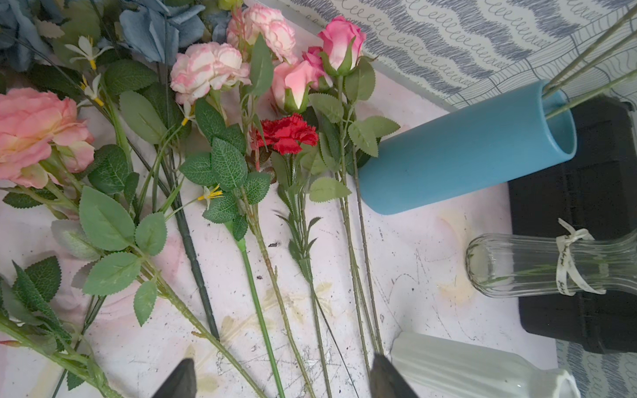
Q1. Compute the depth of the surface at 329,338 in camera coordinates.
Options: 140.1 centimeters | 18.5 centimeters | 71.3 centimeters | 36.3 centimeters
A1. 36.3 centimeters

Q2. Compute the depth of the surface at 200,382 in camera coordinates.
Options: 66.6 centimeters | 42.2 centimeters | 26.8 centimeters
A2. 26.8 centimeters

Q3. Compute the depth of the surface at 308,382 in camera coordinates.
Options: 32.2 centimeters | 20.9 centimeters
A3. 32.2 centimeters

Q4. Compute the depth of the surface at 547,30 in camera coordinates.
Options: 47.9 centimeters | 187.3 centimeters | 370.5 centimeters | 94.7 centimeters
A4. 47.9 centimeters

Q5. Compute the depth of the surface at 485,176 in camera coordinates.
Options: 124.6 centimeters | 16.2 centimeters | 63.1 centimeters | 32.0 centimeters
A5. 32.0 centimeters

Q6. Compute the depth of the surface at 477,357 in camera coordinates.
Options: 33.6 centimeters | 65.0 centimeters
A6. 33.6 centimeters

